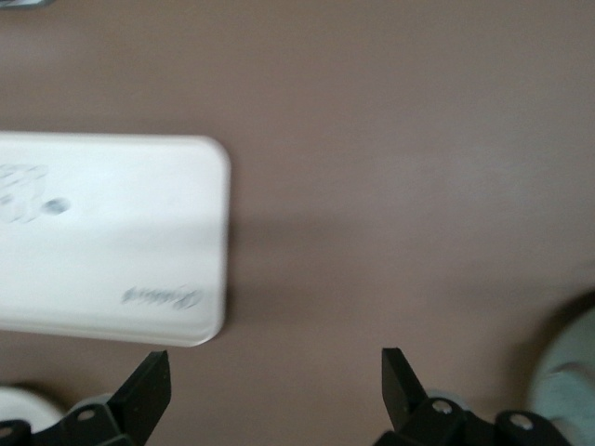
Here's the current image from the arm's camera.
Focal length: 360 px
Which is the far one, the point at (31, 207) or the point at (562, 262)? Answer: The point at (31, 207).
Compute the depth of the point at (280, 263) in camera coordinates. (in cm) Roughly is fine. Don't use digits. Answer: Thirty-eight centimetres.
Could you estimate how far the point at (217, 277) is from the camera? (in cm) Roughly is fine. Don't use digits. Answer: Thirty-eight centimetres.
Give me the depth of the point at (325, 266). (in cm) Roughly is fine. Don't use digits. Answer: Thirty-seven centimetres.
How far into the scene is the point at (308, 156), counting from the camera? (in cm) Roughly is fine. Don't use digits. Answer: Thirty-seven centimetres.
How far from the camera would you say the point at (554, 224) is? (in cm) Roughly is fine. Don't use digits. Answer: Thirty-five centimetres.
